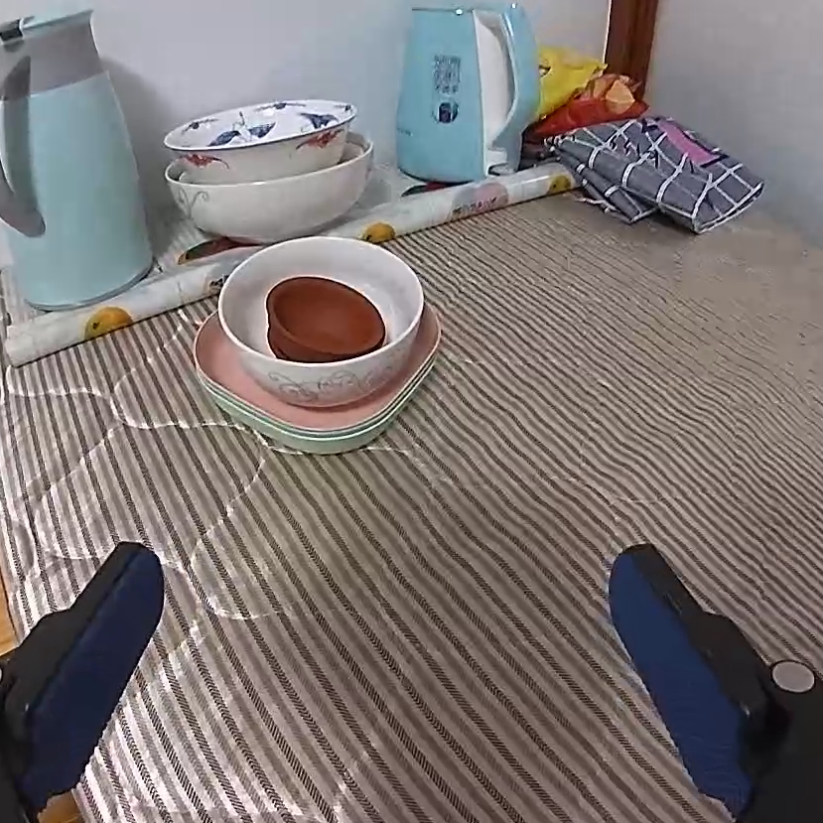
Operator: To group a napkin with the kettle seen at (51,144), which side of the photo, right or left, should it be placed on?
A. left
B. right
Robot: A
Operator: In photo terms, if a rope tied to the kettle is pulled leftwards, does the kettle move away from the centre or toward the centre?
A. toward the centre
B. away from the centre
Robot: B
